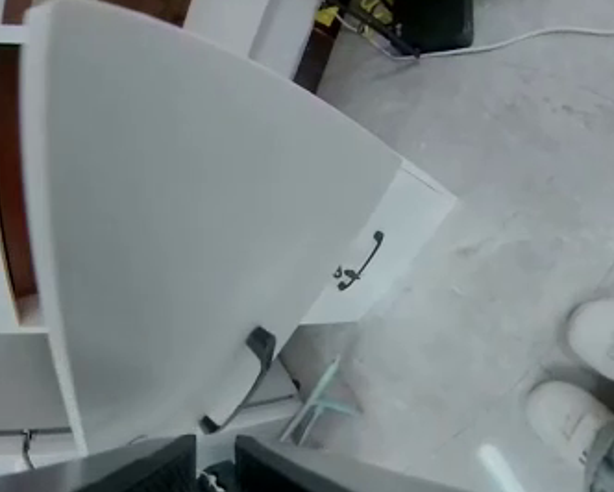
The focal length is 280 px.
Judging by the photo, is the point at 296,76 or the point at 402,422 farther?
the point at 296,76

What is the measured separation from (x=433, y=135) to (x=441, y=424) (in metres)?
0.536

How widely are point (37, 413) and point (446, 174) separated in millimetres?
901

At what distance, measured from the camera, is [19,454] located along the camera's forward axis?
8.46 inches

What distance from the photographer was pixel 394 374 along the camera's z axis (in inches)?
21.92

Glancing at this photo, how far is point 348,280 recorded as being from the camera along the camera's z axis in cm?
46.6

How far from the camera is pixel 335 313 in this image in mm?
551

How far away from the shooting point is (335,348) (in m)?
0.677

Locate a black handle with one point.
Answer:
[261, 341]

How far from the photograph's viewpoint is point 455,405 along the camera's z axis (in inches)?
18.01

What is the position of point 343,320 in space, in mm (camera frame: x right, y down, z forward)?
(80, 154, 593)

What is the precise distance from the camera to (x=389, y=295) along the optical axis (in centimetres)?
59.9

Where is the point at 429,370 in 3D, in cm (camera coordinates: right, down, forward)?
(24.3, 22.2, 50.8)

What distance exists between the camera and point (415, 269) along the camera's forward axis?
56.5 centimetres

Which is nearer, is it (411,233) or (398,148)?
(411,233)

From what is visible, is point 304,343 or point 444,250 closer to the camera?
point 444,250

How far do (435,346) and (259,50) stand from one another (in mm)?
784

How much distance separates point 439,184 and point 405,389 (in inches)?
14.97
